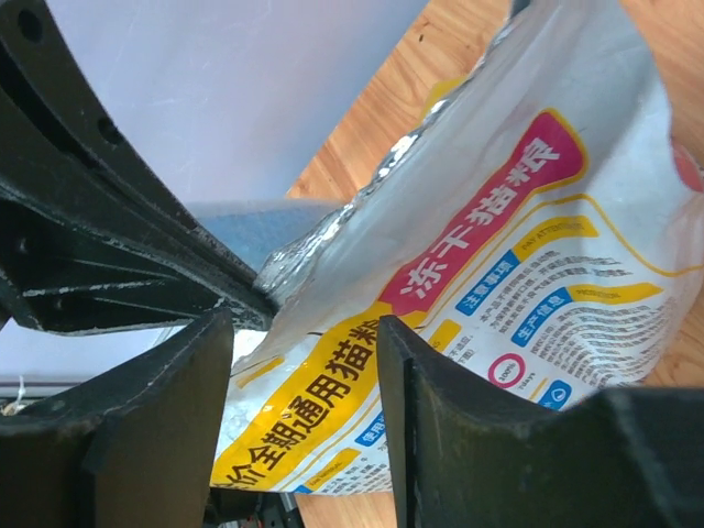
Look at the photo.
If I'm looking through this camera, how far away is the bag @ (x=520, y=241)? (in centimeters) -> About 18.0 centimeters
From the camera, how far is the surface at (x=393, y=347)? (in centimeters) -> About 11.2 centimeters
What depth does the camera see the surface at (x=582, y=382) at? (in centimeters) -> About 23.5 centimeters
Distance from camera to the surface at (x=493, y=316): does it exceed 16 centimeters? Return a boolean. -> True
